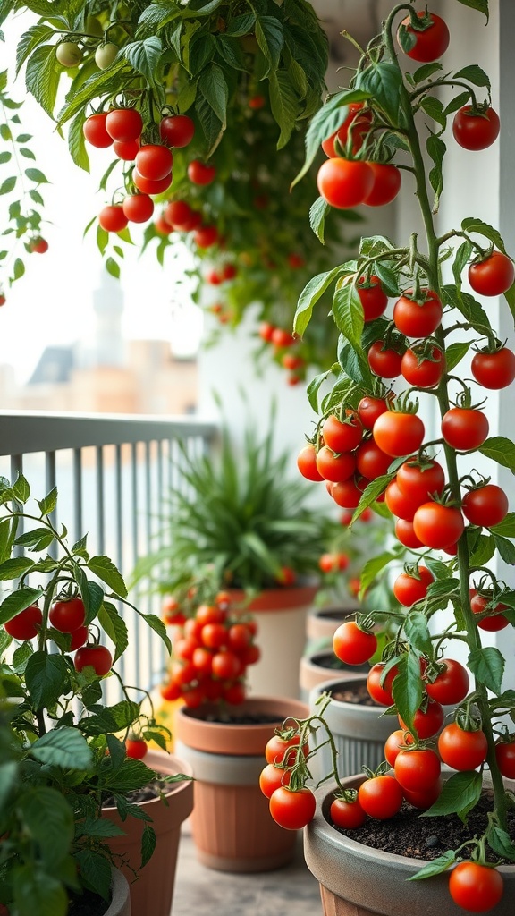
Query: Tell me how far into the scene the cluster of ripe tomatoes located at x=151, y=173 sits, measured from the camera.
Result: approx. 130.9 cm
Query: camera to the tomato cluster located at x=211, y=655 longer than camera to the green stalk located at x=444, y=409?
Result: yes
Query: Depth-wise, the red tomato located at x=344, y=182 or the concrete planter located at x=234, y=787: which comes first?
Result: the red tomato
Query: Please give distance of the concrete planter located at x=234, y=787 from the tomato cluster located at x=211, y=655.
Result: approx. 19.8 cm
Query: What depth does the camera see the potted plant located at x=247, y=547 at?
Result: approx. 246.8 cm
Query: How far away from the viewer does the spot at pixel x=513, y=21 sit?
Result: approx. 141.7 cm
